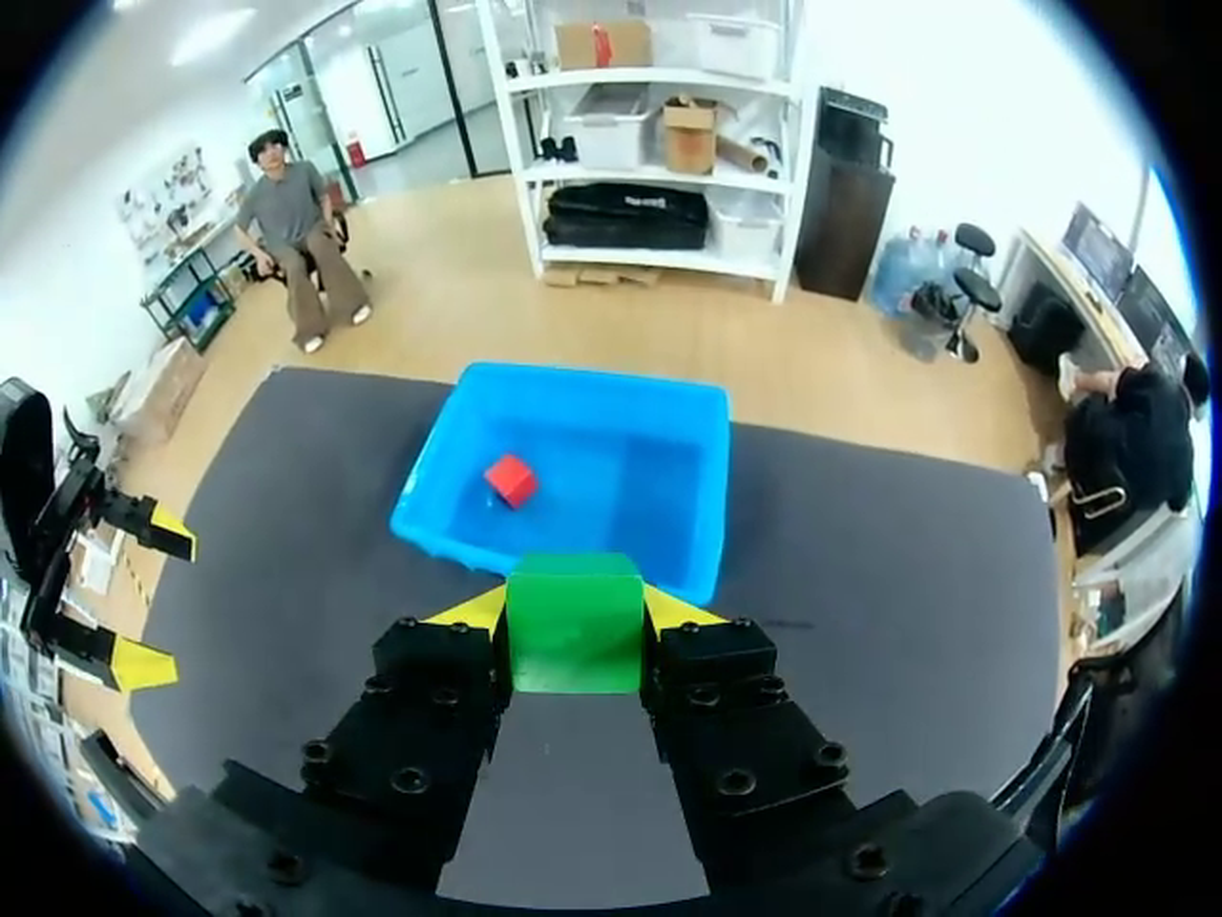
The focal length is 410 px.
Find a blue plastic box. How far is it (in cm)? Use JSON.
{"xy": [625, 453], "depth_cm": 35.9}
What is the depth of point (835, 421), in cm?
120.6
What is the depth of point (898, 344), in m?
1.38
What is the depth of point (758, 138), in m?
1.20
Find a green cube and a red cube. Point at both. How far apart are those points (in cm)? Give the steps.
Green cube: pixel (575, 606), depth ≈ 9.1 cm
Red cube: pixel (510, 478), depth ≈ 32.3 cm
Gap across the image ≈ 6.1 cm
Depth gap = 32.3 − 9.1 = 23.2 cm
Distance = √(gap across the image² + depth gap²) = √(6.1² + 23.2²) = 24.0 cm
